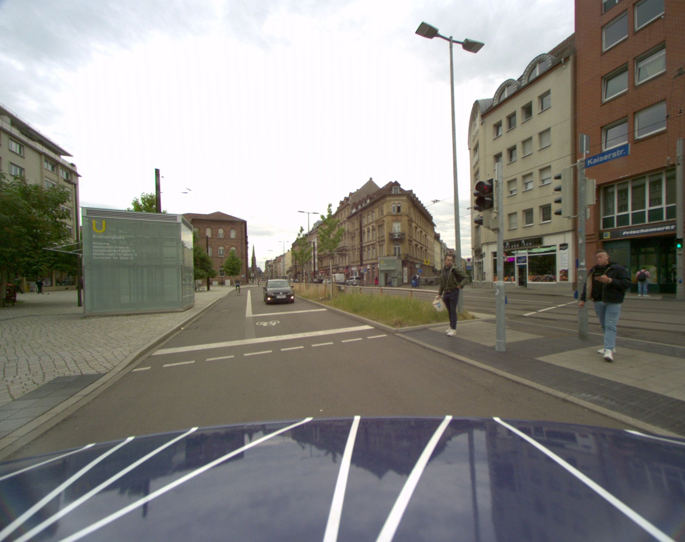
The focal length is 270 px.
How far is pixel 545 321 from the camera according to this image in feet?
28.0

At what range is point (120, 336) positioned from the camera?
27.4 ft

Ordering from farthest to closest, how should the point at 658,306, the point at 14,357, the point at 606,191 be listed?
1. the point at 606,191
2. the point at 658,306
3. the point at 14,357

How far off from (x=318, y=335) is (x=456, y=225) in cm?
523

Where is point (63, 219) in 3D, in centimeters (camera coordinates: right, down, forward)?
(-1822, -332, 1907)

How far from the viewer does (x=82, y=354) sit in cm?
644

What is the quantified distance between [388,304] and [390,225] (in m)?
37.9

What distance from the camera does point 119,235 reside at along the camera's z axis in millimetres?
11907

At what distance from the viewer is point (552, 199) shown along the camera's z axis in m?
20.2

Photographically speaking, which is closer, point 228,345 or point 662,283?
point 228,345

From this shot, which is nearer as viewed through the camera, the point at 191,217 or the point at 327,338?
the point at 327,338

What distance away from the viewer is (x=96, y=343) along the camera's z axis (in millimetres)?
7552

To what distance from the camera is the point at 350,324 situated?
9.11m

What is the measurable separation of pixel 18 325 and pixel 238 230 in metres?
64.1

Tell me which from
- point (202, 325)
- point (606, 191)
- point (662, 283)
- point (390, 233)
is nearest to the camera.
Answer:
point (202, 325)

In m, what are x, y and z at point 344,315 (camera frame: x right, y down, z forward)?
(0.13, 1.73, 10.53)

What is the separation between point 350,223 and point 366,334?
190 feet

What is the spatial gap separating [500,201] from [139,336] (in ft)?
32.5

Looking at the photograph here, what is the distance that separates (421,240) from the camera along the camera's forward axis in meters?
58.7

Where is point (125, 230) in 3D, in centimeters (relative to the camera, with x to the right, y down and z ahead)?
(-902, -165, 1200)

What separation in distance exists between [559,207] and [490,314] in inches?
231

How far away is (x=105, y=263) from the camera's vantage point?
38.5 ft

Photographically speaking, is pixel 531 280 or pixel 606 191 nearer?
pixel 606 191
